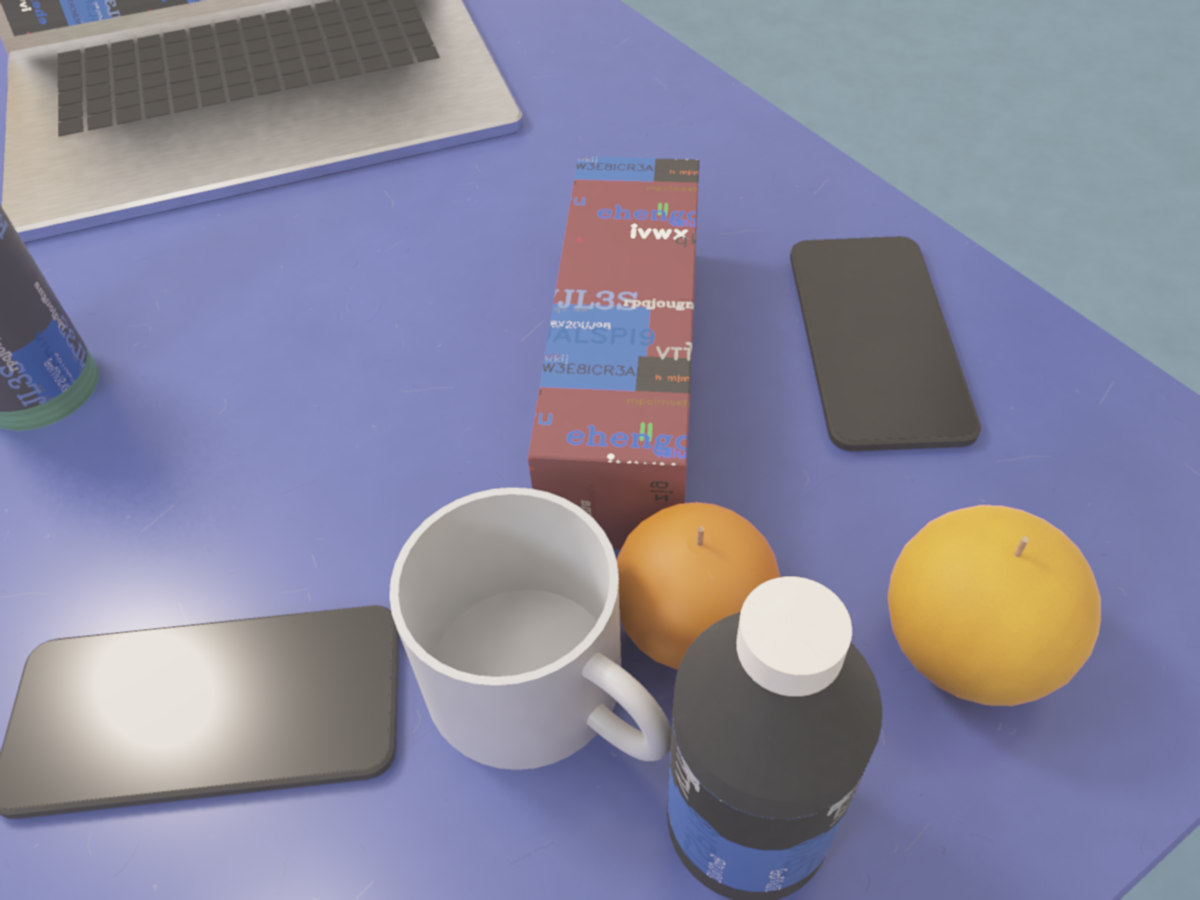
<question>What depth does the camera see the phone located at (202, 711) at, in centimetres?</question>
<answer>42.1</answer>
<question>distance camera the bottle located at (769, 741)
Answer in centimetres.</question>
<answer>28.7</answer>
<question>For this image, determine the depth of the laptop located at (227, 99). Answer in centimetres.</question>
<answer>70.2</answer>
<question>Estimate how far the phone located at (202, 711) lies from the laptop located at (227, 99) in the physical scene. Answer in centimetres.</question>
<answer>46.0</answer>
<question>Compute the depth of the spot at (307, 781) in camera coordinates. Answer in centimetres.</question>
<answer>40.3</answer>
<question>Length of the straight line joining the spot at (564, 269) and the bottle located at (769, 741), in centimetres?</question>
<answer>27.9</answer>
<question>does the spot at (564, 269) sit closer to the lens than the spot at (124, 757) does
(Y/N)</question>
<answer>N</answer>
